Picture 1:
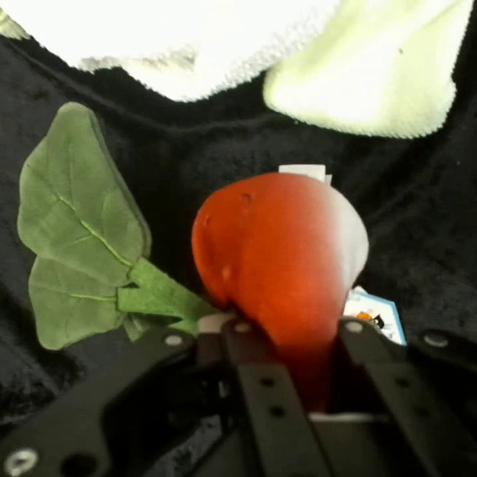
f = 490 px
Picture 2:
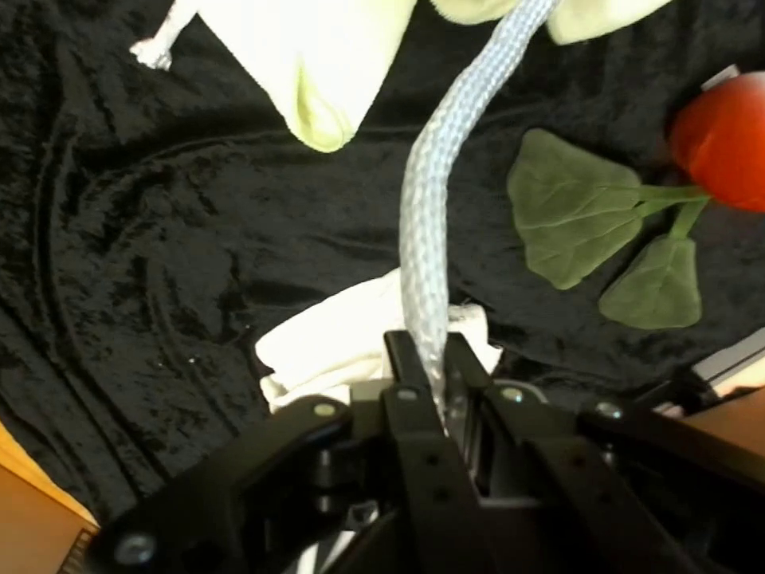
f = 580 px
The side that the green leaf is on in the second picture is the right.
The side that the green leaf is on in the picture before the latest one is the left.
